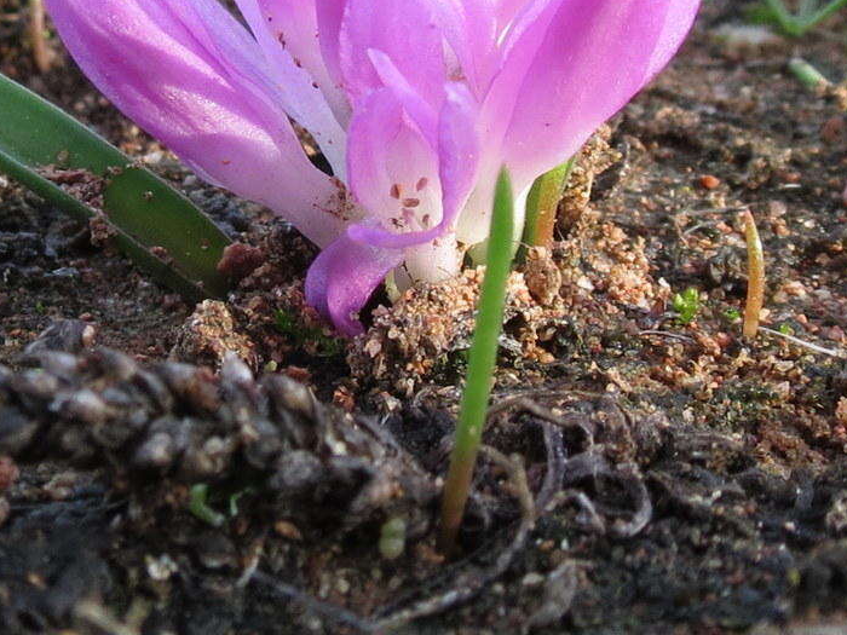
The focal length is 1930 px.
Camera-to-pink flower near (390, 26) range?
Answer:
About 12.7 cm.
Longest side of the green sprout near (480, 362) — how long?
Answer:
About 2.2 cm.
